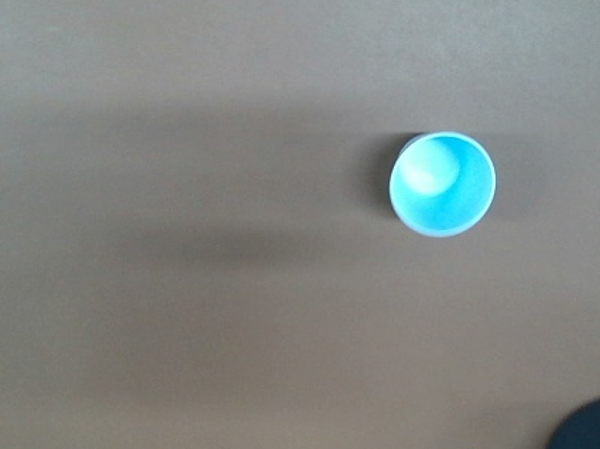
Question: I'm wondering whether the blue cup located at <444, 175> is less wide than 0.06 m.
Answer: nope

